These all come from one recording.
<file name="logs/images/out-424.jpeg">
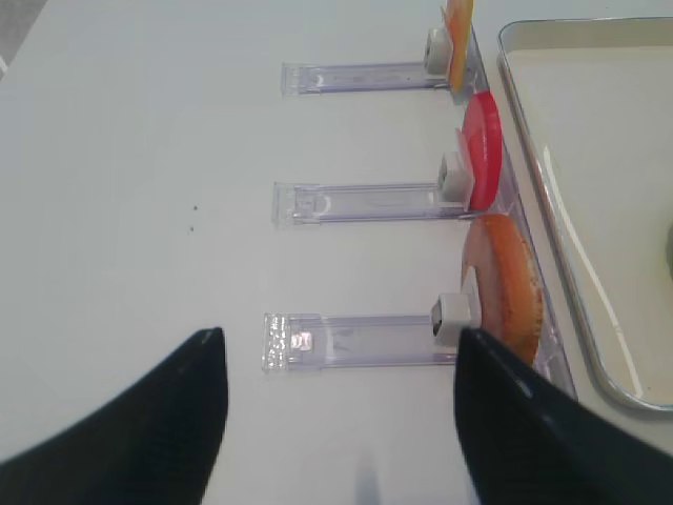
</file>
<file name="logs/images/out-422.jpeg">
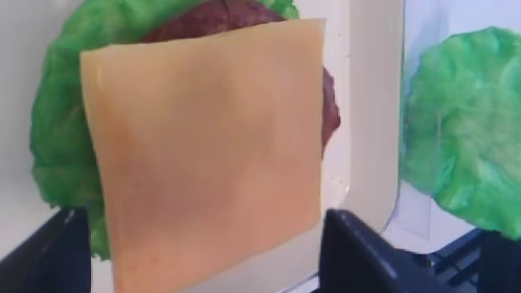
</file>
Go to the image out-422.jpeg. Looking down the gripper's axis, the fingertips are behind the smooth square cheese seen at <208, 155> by 1.6 inches.
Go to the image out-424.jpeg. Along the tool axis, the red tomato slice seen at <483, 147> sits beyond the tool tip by 9.0 inches.
